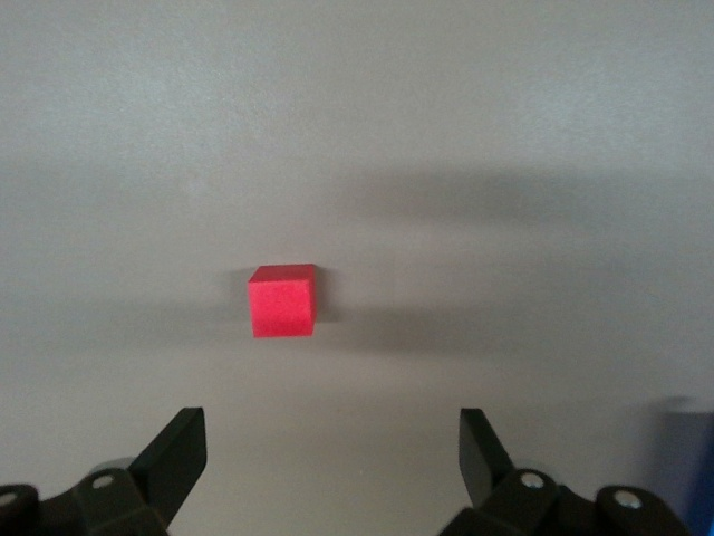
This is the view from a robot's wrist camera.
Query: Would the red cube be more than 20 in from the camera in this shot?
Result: No
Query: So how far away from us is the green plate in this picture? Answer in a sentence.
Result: I don't see a green plate.
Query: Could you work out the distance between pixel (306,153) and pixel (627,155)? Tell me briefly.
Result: roughly 7 in
